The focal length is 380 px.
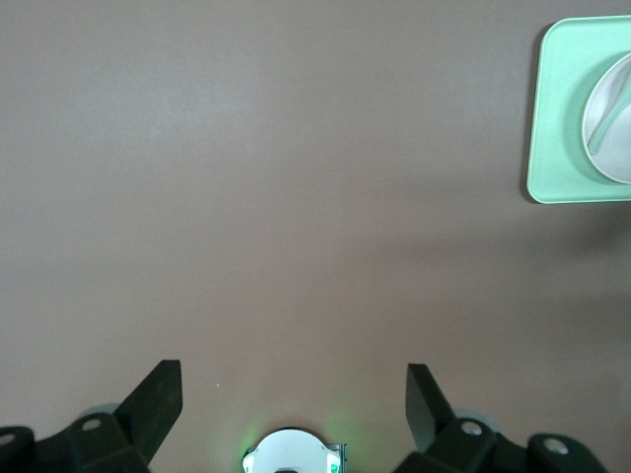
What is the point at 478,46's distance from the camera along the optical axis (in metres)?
0.56

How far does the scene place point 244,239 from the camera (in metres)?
0.63

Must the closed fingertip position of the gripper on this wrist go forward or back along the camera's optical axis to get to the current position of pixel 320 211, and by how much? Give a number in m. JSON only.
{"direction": "forward", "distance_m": 0.454}

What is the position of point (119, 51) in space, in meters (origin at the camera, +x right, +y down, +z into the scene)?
(-0.295, -0.280, 0.561)

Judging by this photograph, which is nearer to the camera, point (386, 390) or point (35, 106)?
point (35, 106)

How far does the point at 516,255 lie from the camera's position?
0.64 meters

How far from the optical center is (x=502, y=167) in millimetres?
599

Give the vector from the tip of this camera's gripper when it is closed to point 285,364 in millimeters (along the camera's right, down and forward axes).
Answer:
(-49, 160, 524)

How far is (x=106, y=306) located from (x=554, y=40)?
2.715 ft

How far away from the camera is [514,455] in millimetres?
102

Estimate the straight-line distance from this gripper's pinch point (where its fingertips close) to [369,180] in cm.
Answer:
47.7

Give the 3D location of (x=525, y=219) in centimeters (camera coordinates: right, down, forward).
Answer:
(33.8, -3.5, 61.9)

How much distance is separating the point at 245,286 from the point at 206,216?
0.13 meters

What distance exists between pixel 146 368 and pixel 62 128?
16.88 inches

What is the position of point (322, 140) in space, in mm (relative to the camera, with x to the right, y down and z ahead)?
(7, -155, 591)

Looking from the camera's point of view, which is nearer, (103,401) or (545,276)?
(545,276)

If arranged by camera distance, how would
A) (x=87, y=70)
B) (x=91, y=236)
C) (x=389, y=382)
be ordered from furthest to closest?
(x=389, y=382), (x=91, y=236), (x=87, y=70)

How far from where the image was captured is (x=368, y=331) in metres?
0.67

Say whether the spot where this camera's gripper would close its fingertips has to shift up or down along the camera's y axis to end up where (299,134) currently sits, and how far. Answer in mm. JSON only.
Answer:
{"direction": "up", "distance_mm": 226}

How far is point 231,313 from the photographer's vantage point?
2.181 ft

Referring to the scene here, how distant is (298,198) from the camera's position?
61.4cm

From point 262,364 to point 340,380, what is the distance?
0.14 meters

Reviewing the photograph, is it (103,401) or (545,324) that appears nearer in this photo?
(545,324)

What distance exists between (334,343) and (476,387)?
0.28m

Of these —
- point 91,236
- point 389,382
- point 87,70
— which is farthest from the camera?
point 389,382

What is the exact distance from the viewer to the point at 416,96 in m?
0.57

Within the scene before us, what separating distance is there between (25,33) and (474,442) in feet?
2.45
